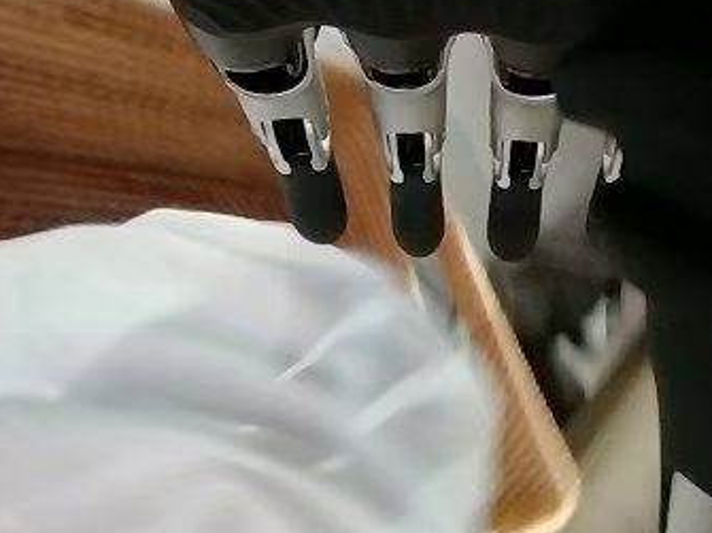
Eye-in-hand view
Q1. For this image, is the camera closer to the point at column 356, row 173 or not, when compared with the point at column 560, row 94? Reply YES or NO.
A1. NO

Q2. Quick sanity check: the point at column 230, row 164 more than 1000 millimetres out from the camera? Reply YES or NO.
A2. NO

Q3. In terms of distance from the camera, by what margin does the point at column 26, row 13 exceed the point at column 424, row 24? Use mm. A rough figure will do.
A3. by 251 millimetres

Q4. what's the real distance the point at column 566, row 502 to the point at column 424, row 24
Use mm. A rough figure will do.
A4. About 319 millimetres.

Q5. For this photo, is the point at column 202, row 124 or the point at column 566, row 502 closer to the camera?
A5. The point at column 566, row 502 sits closer.

